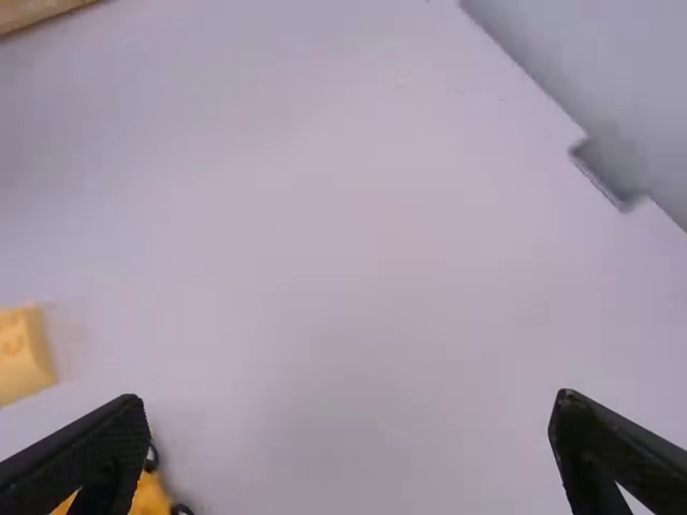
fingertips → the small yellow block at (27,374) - 22.0 cm
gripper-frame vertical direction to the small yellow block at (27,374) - down
